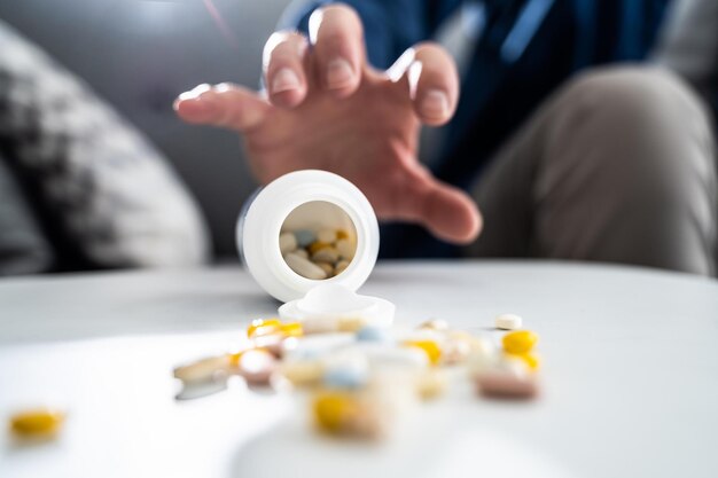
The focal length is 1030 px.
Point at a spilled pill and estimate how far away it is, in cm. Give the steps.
Pixel: (37, 422)
Edge pixels: (10, 425), (63, 420)
Span in pixels = √((63 − 10)² + (425 − 420)²) = 53 px
Physical span ≈ 1.5 cm
Depth = focal length × physical span / span in pixels = 1030 × 1.5 / 53 = 29.2 cm
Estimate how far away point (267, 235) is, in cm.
39.2
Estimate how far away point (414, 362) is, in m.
0.303
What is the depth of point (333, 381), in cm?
29.0
